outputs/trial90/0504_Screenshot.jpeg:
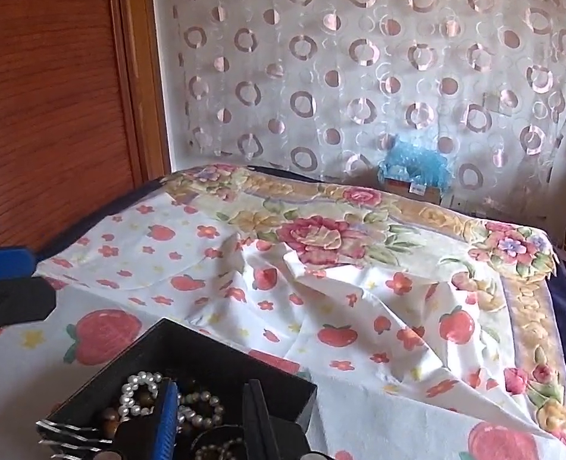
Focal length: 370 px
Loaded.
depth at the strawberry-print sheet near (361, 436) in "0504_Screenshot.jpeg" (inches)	9.2
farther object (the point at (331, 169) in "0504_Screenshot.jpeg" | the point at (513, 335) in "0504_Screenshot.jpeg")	point at (331, 169) in "0504_Screenshot.jpeg"
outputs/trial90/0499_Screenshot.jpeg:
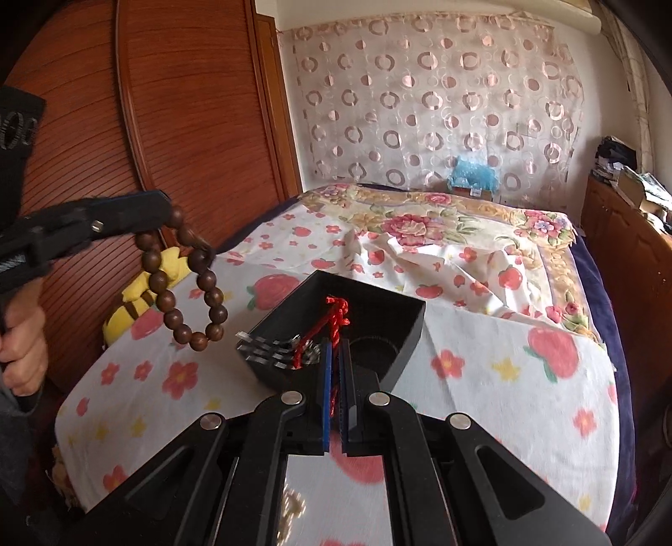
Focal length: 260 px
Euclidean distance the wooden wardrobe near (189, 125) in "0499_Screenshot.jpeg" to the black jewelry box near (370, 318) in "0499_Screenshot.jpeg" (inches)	38.9
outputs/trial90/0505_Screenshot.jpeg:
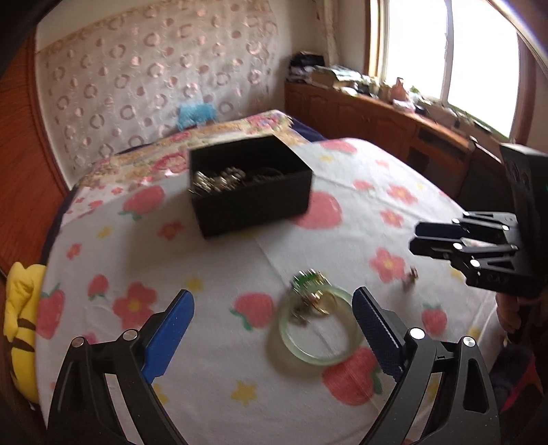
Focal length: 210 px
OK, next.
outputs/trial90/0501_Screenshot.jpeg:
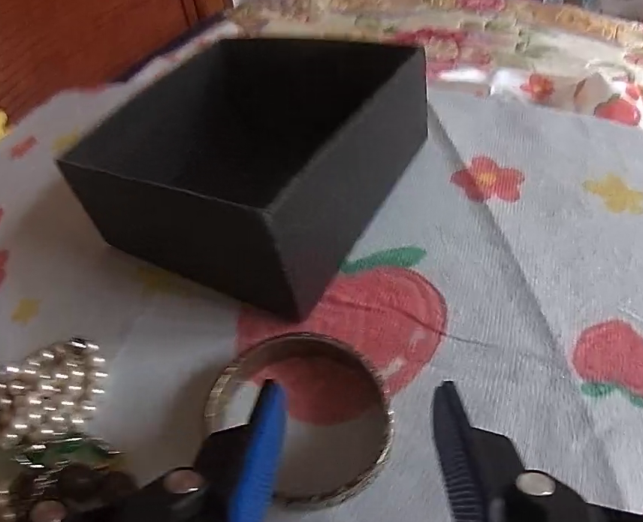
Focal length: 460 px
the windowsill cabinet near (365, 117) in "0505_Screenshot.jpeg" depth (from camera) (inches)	49.3
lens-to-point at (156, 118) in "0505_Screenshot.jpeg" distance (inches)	59.8
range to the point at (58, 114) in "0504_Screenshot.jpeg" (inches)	35.7
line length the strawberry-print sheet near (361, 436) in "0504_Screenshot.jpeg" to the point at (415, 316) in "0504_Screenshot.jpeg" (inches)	22.3
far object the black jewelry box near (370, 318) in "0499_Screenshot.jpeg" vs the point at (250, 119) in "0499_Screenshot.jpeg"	point at (250, 119) in "0499_Screenshot.jpeg"
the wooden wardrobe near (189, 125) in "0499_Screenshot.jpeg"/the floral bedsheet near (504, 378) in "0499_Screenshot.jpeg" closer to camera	floral bedsheet
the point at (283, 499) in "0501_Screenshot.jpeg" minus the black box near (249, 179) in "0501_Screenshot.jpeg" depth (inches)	-4.3
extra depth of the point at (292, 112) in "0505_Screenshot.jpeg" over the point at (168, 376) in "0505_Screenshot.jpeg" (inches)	73.5
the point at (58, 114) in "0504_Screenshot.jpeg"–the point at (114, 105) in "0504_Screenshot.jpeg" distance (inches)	9.9
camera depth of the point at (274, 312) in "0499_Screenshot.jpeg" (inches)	9.7
